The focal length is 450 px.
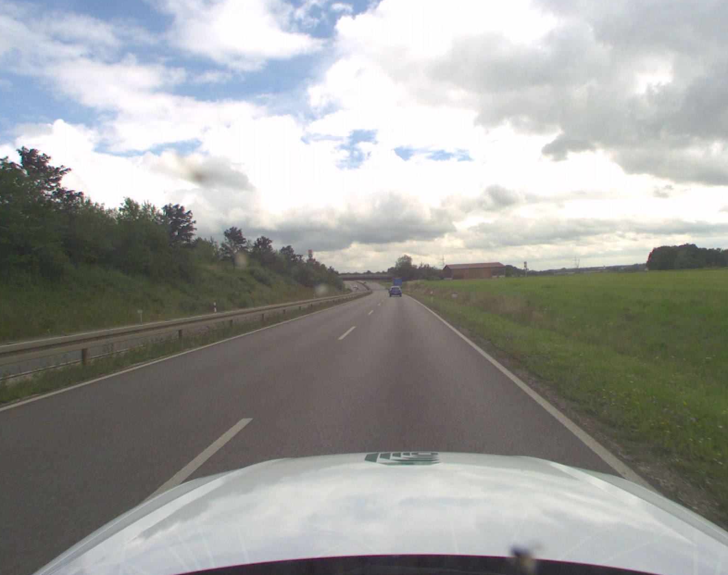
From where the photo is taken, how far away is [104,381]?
8100 mm

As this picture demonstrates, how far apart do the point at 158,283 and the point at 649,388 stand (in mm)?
46803

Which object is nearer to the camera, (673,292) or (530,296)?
(673,292)

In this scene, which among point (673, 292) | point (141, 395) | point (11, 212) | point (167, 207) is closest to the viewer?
point (141, 395)

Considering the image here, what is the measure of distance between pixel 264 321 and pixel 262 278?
61.8 meters

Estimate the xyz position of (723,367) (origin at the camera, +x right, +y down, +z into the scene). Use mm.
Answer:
(6390, 1409, 7544)

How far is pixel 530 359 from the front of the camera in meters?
8.27

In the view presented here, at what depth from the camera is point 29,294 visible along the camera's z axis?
28.9m

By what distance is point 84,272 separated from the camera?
3719cm

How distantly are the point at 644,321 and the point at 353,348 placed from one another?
8.46 m

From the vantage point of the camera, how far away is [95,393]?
286 inches

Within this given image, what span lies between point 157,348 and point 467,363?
8.39 m

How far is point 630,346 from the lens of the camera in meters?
10.5

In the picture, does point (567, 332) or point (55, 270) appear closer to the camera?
point (567, 332)

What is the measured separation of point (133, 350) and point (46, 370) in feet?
6.91

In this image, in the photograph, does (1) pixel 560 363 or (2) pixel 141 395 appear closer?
(2) pixel 141 395

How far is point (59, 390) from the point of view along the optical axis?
7681 millimetres

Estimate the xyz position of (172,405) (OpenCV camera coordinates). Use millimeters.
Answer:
(-2503, 1545, 6174)

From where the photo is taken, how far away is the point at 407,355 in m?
9.73

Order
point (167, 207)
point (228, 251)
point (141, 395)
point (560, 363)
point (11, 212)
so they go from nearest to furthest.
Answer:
point (141, 395), point (560, 363), point (11, 212), point (167, 207), point (228, 251)

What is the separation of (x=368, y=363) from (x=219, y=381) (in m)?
2.74

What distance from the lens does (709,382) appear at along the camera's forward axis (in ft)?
22.6

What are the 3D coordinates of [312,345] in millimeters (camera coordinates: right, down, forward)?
(-1295, 1486, 11792)
